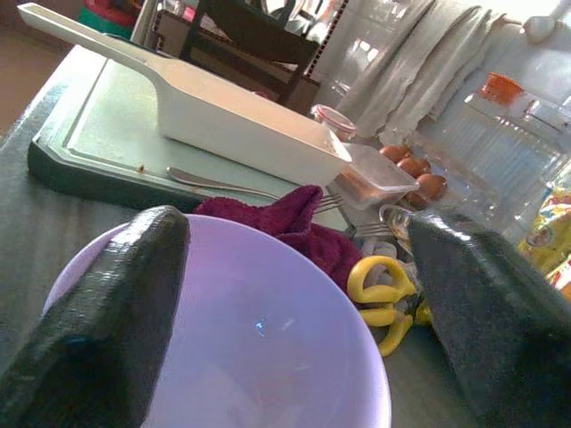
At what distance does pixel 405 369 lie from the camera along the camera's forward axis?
0.27 metres

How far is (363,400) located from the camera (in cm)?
15.0

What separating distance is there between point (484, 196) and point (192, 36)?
94.0 centimetres

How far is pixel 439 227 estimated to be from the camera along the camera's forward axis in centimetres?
8.3

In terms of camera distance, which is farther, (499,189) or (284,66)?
(284,66)

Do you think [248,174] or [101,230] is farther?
[248,174]

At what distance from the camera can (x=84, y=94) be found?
324 mm

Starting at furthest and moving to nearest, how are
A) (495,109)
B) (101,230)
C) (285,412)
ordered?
(495,109), (101,230), (285,412)

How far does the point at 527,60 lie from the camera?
2.208ft

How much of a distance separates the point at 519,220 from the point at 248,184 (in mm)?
438

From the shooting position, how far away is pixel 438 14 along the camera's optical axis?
2.803 ft

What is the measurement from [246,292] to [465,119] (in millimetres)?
710

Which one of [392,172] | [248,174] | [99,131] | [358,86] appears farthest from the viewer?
[358,86]

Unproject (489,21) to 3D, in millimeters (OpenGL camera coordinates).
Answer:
(411, 378, -728)

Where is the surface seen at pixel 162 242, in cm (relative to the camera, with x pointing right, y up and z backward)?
(-2.7, -0.7, -7.9)

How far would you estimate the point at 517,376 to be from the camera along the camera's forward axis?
60 mm

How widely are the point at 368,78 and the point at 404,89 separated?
13.7 cm

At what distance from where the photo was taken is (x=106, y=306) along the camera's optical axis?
0.06 meters

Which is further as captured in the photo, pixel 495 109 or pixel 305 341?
pixel 495 109

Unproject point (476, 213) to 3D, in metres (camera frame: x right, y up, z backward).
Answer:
(0.313, -0.008, -0.589)

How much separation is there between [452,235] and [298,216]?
20.8cm

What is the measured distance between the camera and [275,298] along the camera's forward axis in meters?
0.20

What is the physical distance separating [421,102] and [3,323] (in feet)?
2.83
